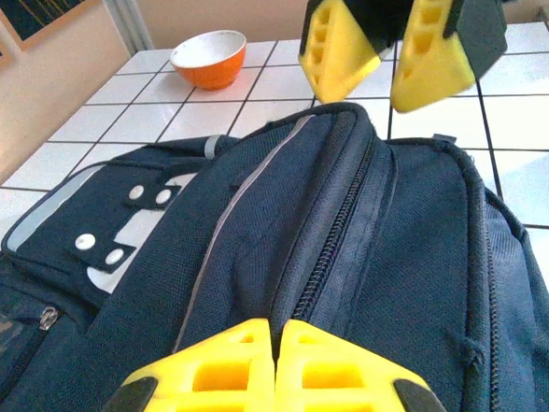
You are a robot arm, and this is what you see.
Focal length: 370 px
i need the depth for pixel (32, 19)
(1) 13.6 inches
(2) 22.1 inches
2

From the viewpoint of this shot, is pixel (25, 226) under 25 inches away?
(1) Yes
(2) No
1

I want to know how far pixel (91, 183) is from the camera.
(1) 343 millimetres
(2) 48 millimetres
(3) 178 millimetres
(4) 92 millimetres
1

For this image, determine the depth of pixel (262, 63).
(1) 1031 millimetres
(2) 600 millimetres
2

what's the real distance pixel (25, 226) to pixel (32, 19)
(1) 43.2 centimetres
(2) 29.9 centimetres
1

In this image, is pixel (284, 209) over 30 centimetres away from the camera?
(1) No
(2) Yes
1

